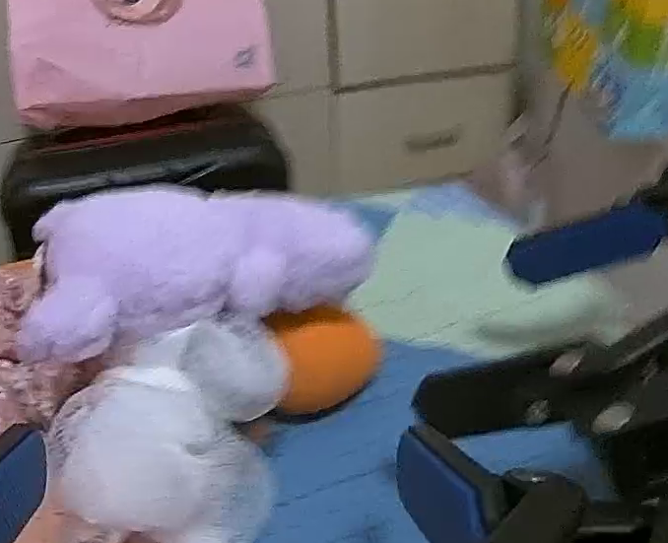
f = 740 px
How much distance lies between pixel (65, 132) and pixel (49, 525), point to point? Report lengths in mm. A rough figure will do.
=> 748
Report the depth difference of pixel (148, 107) with respect to pixel (234, 238). Report lengths in mm. A rough figure will do.
=> 632
Is it more than 700 mm from the camera to pixel (65, 132)?
=> Yep.
pixel (307, 541) or pixel (420, 140) nearer to camera
=> pixel (307, 541)
